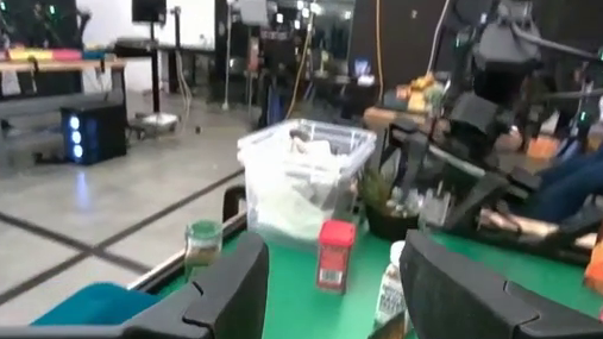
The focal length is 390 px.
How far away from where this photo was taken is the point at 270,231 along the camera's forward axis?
2.216 feet

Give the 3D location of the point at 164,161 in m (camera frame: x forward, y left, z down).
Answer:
(3.731, 1.330, -0.079)

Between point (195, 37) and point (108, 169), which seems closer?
point (108, 169)

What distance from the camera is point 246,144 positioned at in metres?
0.648

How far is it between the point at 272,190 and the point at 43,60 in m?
3.400

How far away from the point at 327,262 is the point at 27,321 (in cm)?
162.1

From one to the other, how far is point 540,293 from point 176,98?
18.914 feet

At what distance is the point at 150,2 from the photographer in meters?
4.060

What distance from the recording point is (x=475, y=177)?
0.456m

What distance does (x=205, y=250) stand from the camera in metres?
0.458

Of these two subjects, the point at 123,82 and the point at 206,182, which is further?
the point at 123,82

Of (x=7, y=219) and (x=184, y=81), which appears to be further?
(x=184, y=81)

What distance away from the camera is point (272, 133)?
2.281 ft

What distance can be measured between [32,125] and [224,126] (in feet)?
7.177

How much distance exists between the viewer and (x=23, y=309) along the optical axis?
5.271 feet

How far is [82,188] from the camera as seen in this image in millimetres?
2943

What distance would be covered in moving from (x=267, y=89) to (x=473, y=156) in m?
4.455

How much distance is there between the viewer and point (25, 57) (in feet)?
10.229

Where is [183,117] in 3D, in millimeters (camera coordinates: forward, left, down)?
(5350, 1634, -721)

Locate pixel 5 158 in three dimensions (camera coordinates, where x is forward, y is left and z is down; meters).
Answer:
(3.187, 2.492, -0.090)

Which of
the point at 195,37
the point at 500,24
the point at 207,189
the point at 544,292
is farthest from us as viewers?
the point at 195,37

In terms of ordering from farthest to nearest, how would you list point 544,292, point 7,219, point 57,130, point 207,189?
point 57,130 → point 207,189 → point 7,219 → point 544,292

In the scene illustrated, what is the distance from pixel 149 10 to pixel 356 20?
2.231 m
